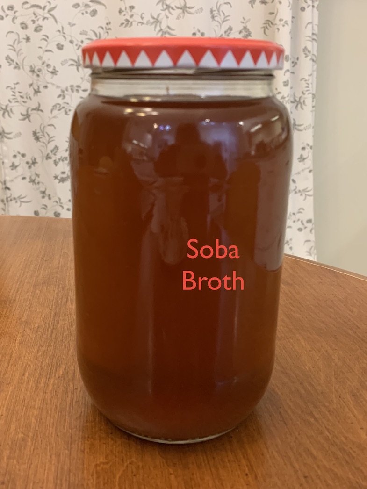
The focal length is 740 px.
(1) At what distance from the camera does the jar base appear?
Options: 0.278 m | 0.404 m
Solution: 0.404 m
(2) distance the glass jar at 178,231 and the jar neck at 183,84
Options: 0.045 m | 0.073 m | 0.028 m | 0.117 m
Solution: 0.073 m
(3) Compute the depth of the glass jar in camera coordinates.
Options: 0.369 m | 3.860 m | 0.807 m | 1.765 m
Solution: 0.369 m
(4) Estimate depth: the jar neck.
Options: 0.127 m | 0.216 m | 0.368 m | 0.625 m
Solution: 0.368 m
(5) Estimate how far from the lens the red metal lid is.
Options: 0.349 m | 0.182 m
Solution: 0.349 m
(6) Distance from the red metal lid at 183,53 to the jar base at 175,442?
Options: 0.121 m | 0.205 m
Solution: 0.205 m
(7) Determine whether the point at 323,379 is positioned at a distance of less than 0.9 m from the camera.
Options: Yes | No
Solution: Yes
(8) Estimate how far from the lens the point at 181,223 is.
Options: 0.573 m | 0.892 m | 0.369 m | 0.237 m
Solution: 0.369 m
